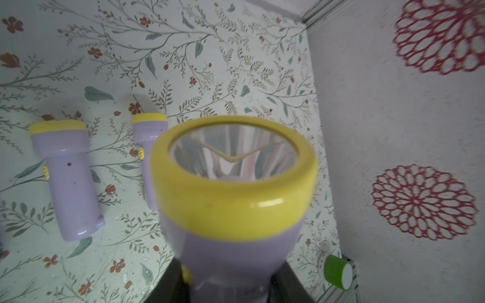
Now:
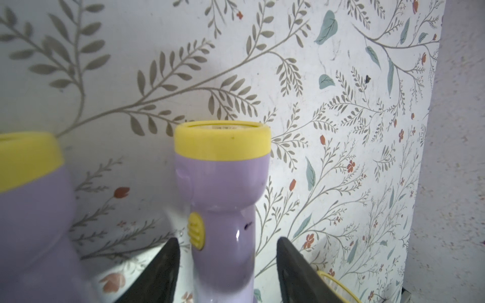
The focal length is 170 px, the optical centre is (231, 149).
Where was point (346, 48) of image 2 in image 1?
[260, 104]
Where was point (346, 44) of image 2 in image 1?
[260, 102]
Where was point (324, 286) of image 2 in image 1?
on the gripper
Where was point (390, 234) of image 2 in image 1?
[313, 200]
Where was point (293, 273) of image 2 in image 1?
on the gripper
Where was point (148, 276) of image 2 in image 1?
on the gripper
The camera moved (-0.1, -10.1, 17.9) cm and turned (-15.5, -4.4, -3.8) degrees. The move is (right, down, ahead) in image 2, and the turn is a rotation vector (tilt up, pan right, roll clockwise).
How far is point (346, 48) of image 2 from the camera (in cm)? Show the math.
Same point in image 1: (260, 104)
Lens distortion: small, but non-square pixels can throw off triangulation
Estimated depth ~ 15.0 cm
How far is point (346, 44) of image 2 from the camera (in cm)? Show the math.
Same point in image 1: (260, 102)
Lens distortion: small, but non-square pixels can throw off triangulation
Estimated depth ~ 14.9 cm
